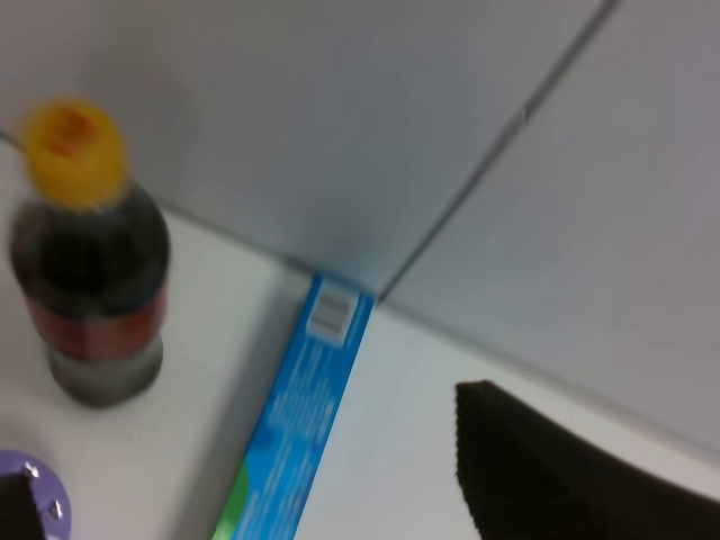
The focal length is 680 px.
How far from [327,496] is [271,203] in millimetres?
174

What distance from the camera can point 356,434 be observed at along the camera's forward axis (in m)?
0.41

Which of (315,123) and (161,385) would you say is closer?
(315,123)

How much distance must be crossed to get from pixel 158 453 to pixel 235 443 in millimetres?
43

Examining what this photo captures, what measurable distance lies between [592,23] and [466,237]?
0.15m

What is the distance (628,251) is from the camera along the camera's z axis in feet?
1.08

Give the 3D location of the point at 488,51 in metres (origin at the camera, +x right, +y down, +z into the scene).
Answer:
(0.050, -0.083, 0.255)

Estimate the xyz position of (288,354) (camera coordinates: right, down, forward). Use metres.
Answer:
(-0.039, 0.046, 0.386)

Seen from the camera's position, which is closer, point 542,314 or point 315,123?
point 315,123

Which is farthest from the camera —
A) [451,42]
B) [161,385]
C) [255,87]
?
[161,385]

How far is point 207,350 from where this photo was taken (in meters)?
0.41

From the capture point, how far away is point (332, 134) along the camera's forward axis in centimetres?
32.6

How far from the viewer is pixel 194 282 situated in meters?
0.42

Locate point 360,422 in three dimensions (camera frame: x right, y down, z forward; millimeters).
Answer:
(3, 91, 416)

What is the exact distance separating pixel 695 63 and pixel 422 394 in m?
0.26

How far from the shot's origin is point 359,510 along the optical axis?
0.40 metres

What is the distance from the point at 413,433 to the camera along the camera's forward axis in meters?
0.42

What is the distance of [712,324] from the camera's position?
1.174 feet

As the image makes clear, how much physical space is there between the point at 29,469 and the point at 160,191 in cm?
17.4

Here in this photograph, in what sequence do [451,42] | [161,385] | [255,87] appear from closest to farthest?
[451,42] → [255,87] → [161,385]

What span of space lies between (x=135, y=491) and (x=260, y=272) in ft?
0.49

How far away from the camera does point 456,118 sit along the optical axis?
290 millimetres

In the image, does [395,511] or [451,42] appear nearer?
[451,42]
